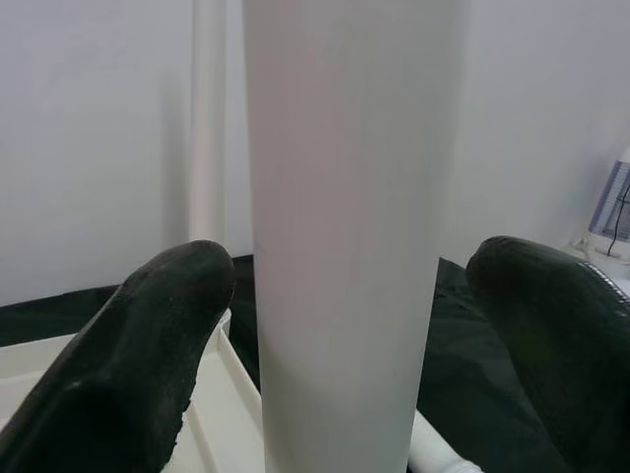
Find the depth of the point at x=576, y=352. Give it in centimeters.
6.3 cm.
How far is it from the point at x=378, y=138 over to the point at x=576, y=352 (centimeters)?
4.7 cm.
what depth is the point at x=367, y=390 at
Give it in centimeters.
8.5 cm.
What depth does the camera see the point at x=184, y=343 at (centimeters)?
7.2 cm.
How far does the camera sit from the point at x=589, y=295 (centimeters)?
6.5 cm.
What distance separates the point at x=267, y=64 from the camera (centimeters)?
6.7 cm.
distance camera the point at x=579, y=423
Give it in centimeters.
6.3 cm.
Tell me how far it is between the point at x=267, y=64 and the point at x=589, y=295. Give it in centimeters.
6.5 cm.
